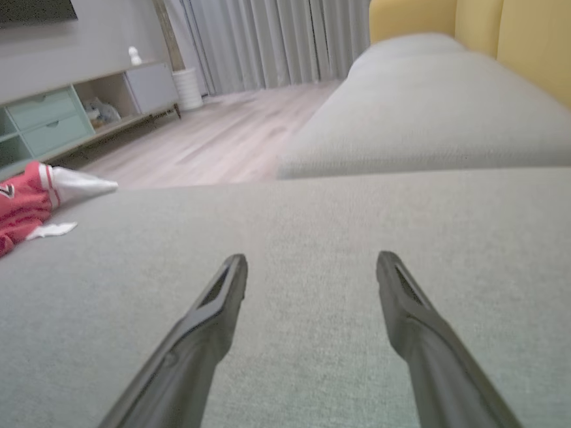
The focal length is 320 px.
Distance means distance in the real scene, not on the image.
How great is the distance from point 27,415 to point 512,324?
0.939 ft

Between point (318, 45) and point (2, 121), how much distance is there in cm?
276.9

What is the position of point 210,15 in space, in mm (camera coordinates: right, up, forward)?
(-799, 2122, 3629)

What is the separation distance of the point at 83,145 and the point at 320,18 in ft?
8.182

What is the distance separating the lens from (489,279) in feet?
0.637

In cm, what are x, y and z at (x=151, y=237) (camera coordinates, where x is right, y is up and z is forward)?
(-13.7, -2.5, 33.6)

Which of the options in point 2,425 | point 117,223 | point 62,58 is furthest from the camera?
point 62,58

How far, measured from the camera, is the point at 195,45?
3.830m

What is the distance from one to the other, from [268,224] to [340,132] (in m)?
0.375

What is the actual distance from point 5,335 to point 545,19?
3.918 feet

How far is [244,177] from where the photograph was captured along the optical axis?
4.982ft

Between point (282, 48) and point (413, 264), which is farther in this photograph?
point (282, 48)

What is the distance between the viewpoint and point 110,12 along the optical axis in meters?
2.843

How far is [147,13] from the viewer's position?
3214 millimetres

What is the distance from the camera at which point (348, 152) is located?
22.47 inches

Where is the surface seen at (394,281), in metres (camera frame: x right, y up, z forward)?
(0.031, -0.019, 0.089)

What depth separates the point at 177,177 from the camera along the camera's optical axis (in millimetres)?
1715

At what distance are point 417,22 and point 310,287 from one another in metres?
2.738

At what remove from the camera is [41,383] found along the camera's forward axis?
0.204 metres

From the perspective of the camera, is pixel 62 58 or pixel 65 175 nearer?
pixel 65 175

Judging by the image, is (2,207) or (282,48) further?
(282,48)

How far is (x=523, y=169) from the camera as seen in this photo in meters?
0.329

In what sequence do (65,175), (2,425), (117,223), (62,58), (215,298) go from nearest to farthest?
(215,298) < (2,425) < (117,223) < (65,175) < (62,58)
